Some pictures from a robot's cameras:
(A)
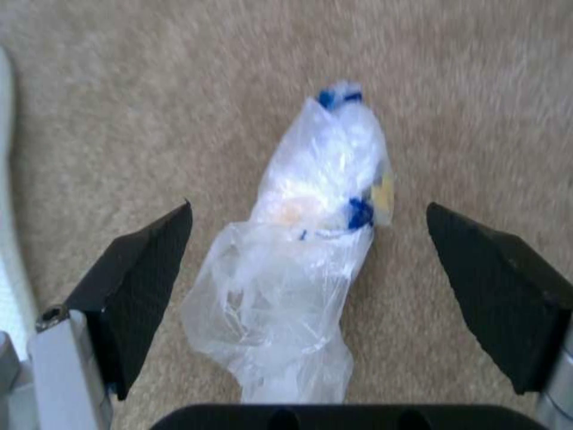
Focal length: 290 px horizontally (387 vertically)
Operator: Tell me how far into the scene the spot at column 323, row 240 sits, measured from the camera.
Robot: 12.3 centimeters
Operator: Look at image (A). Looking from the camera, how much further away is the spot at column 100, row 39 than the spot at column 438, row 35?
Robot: 5.0 centimeters
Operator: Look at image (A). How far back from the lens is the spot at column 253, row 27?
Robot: 22.3 centimeters
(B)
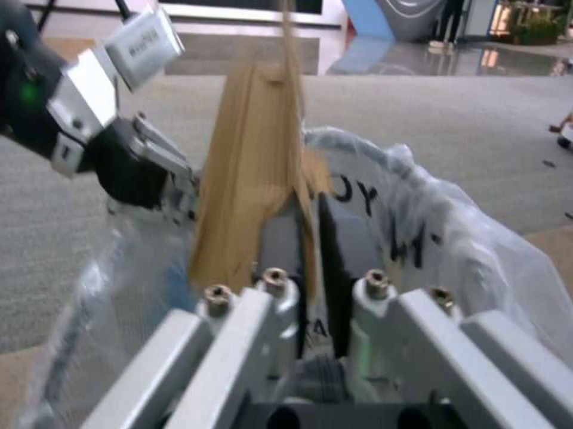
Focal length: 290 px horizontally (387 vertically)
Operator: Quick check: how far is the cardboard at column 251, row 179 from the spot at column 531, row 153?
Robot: 201.3 centimeters
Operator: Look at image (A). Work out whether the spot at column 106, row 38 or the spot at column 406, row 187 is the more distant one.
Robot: the spot at column 106, row 38
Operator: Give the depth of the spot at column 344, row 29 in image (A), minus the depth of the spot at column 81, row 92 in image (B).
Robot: 5.2 centimeters
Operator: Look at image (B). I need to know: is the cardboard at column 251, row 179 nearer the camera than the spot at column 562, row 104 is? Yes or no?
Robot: yes
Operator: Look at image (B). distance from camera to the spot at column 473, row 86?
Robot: 292.8 centimeters
